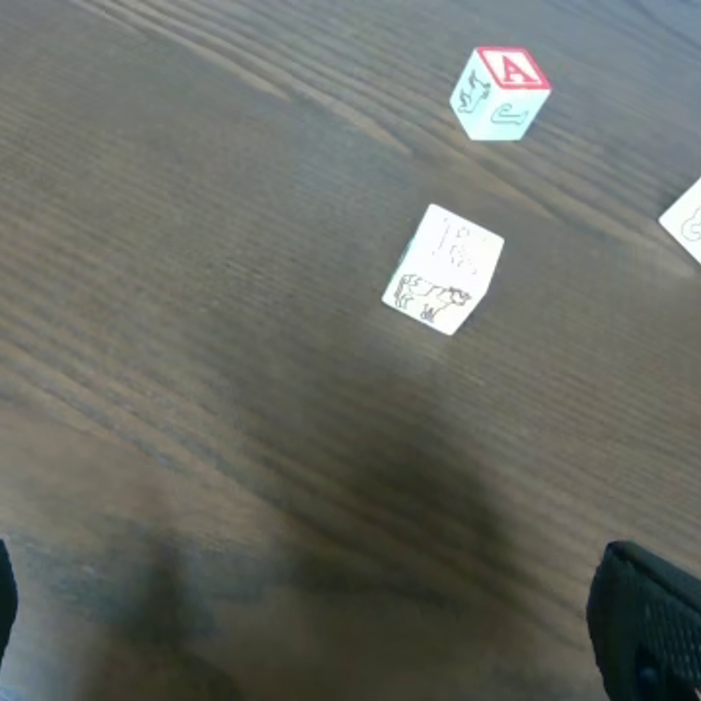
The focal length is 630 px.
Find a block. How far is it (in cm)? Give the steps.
Pixel: (441, 281)
Edges: (420, 321), (470, 222)
Span in the image = √((470 − 420)² + (321 − 222)²) = 111 px
Physical span ≈ 4.0 cm
Distance = focal length × physical span / span in the image = 630 × 4.0 / 111 = 22.7 cm
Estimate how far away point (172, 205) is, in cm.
24.3
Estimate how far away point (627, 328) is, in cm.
26.5
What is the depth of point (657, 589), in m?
0.08
